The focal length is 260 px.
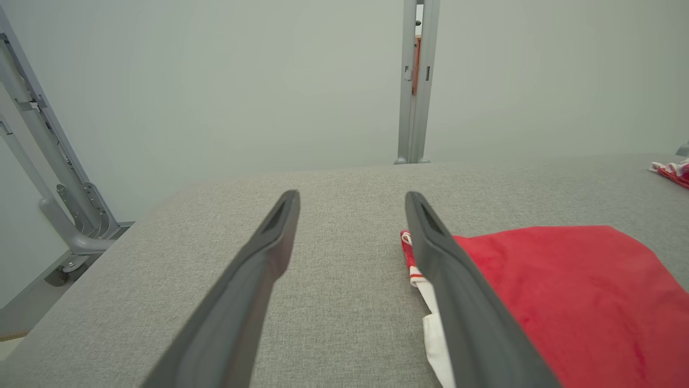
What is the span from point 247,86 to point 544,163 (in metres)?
0.694

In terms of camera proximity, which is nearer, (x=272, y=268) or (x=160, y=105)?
(x=272, y=268)

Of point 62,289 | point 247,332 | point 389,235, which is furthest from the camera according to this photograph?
point 62,289

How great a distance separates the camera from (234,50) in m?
0.651

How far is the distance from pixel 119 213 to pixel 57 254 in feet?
0.668

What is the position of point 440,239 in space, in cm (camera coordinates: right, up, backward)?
(2.9, -1.7, -8.1)

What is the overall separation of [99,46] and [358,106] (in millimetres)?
677

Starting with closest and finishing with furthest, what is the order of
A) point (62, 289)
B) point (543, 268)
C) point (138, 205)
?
point (543, 268), point (62, 289), point (138, 205)

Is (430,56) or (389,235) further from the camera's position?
(430,56)

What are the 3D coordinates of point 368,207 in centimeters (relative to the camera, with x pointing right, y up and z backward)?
(3.2, -3.0, -35.9)

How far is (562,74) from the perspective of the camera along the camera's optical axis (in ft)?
2.259

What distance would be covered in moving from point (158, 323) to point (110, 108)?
0.751 m

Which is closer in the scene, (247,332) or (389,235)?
(247,332)

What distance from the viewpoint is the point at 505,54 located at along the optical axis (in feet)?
2.172

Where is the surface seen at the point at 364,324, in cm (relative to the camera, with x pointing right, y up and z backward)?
(1.6, -11.7, -22.0)

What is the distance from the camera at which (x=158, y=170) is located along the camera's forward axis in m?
0.800

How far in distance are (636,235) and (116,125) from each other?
1103 mm

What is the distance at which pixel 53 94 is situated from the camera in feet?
2.204

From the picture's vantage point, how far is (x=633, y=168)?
431mm

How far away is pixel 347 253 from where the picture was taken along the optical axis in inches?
11.29

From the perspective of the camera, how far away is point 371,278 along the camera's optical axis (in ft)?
0.846

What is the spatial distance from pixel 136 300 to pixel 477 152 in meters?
0.845

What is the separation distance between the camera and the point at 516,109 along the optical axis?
73.3cm
